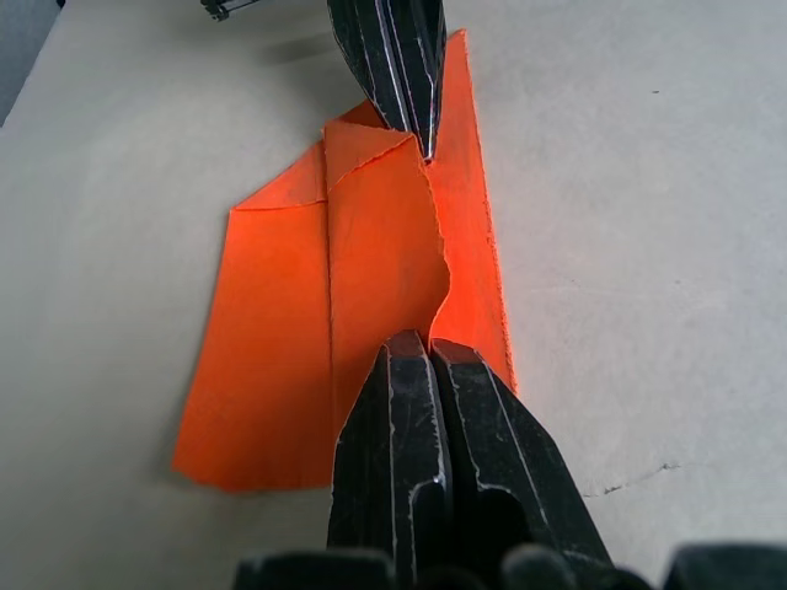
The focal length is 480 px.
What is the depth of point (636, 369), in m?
0.094
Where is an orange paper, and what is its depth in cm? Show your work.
Position in the image: (364, 246)
Endpoints: (218, 284), (494, 244)
Apparent size = sqrt((494 - 218)**2 + (284 - 244)**2) = 279 px
Actual size ~ 7.2 cm
Distance from the camera = focal length * actual size / apparent size = 480 * 7.2 / 279 = 12.4 cm
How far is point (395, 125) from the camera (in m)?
0.132
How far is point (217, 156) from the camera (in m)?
0.151
